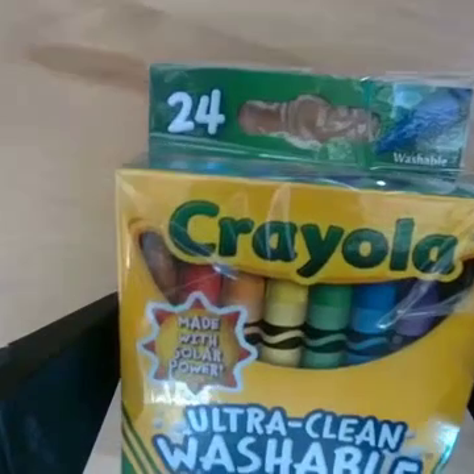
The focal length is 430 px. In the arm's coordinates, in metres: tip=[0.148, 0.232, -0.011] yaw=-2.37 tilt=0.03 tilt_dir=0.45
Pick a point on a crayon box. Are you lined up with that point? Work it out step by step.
Crayon box: pixel (317, 316)
Spot straight below the gripper: (288, 309)
Error right in the picture ≈ 0.002 m
Error up in the picture ≈ 0.016 m
Picture right, in the arm's axes = (cos(yaw), sin(yaw)) = (cos(-2.37), sin(-2.37)) = (-0.717, -0.697)
Picture up, in the arm's axes = (-sin(yaw), cos(yaw)) = (0.697, -0.717)
Move = error right * picture right + error up * picture up = 0.002 * (-0.717, -0.697) + 0.016 * (0.697, -0.717) = (0.010, -0.013) m
Goal = tip + move = (0.148, 0.232) + (0.010, -0.013) = (0.158, 0.219) m
Length of the move = sqrt(0.010^2 + (-0.013)^2) = 0.016 m
Lined up (within 0.02 m)? 0.016 < 0.02, so yes
